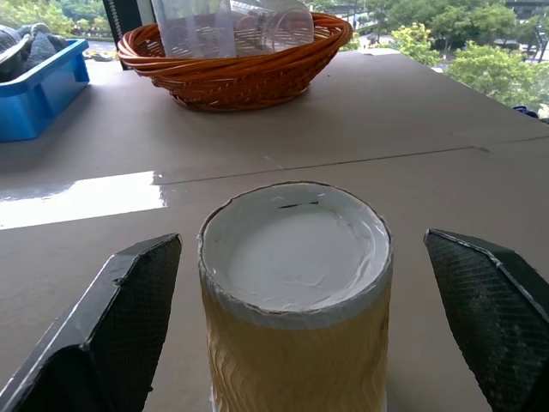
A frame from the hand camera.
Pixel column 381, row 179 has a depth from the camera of 245 mm.
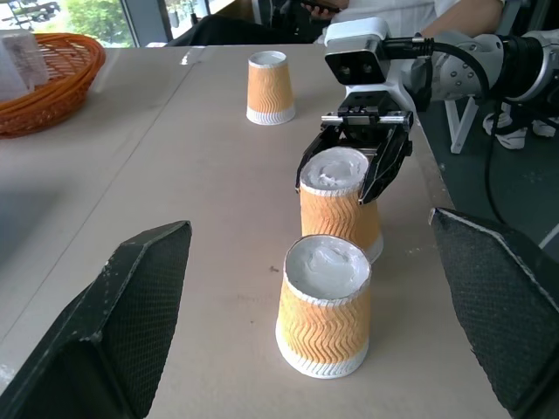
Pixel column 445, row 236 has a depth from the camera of 94 mm.
